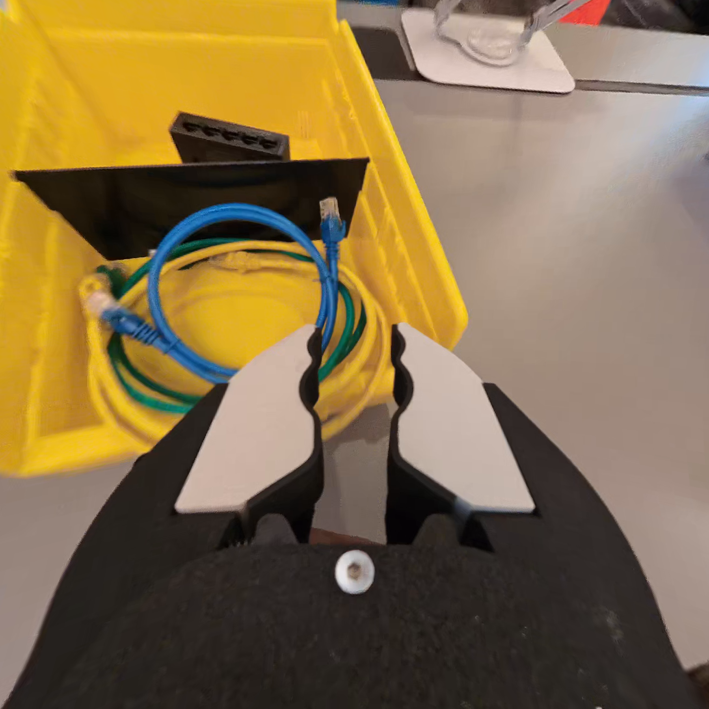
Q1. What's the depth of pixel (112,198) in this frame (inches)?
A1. It's 7.6 inches away.

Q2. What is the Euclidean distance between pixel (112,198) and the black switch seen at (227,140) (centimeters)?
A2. Somewhere around 9.0 centimeters.

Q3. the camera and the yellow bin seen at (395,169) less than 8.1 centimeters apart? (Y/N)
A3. N.

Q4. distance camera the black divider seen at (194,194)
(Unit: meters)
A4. That's 0.204 meters.

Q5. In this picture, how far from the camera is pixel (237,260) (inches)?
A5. The camera is 9.3 inches from pixel (237,260).

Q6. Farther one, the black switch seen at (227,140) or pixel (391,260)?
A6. The black switch seen at (227,140) is further away.

